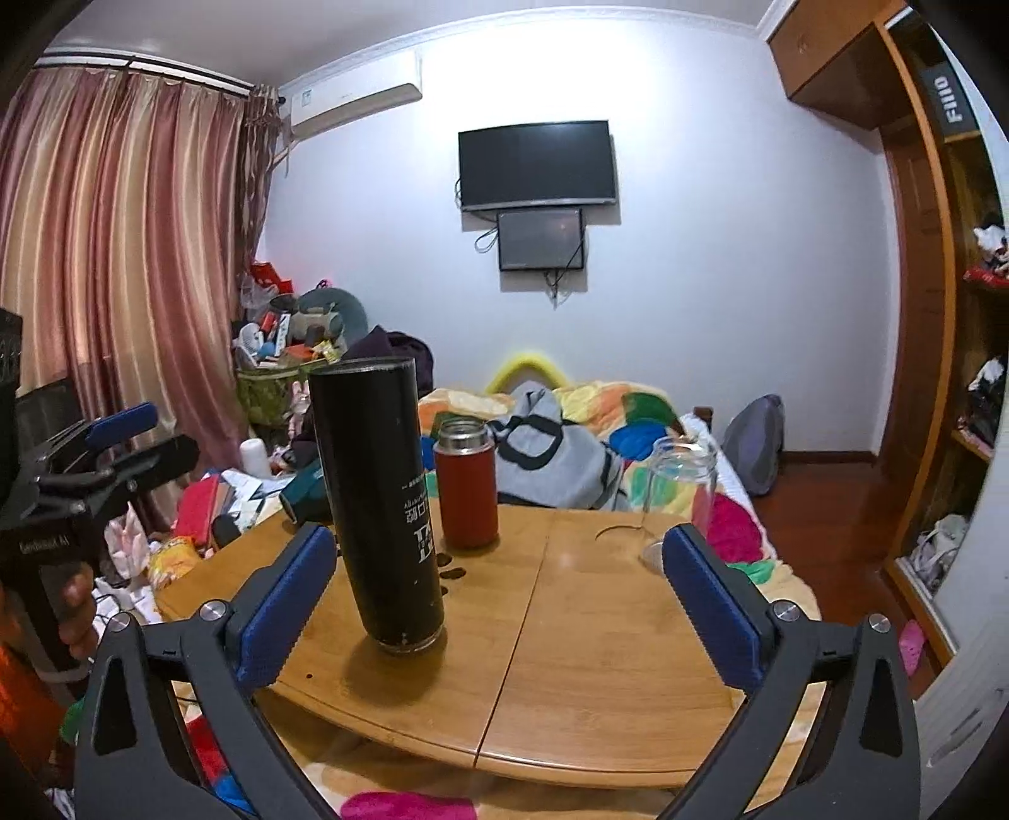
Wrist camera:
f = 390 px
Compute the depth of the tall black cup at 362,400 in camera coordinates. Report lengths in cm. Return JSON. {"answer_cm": 18.9}
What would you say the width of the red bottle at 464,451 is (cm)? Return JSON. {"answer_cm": 5.6}
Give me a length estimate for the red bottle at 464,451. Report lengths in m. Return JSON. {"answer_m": 0.132}
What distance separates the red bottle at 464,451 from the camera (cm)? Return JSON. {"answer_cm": 35.7}
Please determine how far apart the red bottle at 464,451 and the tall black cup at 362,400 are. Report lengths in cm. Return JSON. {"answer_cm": 17.7}
